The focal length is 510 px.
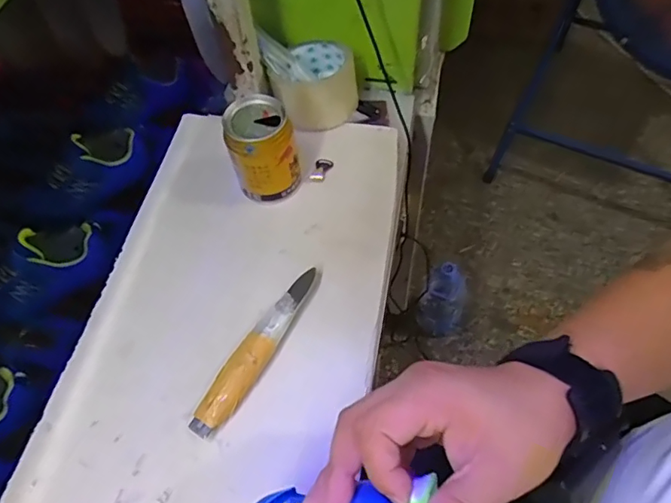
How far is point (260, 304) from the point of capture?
0.464m

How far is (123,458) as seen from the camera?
401mm

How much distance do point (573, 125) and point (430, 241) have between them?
0.664m

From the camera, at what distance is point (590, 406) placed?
27.6 centimetres

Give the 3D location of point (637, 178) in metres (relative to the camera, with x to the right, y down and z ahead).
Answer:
(0.824, -0.198, 1.384)

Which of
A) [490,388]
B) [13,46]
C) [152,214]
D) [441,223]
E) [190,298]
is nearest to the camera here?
[490,388]

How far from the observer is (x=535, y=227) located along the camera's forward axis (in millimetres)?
1341

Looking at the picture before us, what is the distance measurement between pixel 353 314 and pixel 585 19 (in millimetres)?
1552

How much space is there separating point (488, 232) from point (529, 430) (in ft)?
3.706

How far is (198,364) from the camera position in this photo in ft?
1.448

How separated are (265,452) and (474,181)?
1.118 meters

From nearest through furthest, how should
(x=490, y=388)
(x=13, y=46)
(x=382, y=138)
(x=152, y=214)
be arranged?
(x=490, y=388)
(x=152, y=214)
(x=382, y=138)
(x=13, y=46)

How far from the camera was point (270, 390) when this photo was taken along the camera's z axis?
42.8cm

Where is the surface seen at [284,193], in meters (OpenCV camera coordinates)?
(-0.053, -0.060, 0.526)

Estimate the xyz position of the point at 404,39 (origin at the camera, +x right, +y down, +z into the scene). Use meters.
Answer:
(0.079, -0.241, 0.579)

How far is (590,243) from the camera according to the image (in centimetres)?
129.4

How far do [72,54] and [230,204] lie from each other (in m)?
0.366

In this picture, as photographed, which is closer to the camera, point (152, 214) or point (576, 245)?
point (152, 214)

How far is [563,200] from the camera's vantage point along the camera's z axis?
1.364 m

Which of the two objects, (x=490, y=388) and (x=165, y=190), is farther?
(x=165, y=190)

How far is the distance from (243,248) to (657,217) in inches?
48.58

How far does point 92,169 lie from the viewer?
1.976 feet

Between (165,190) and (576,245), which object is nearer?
(165,190)
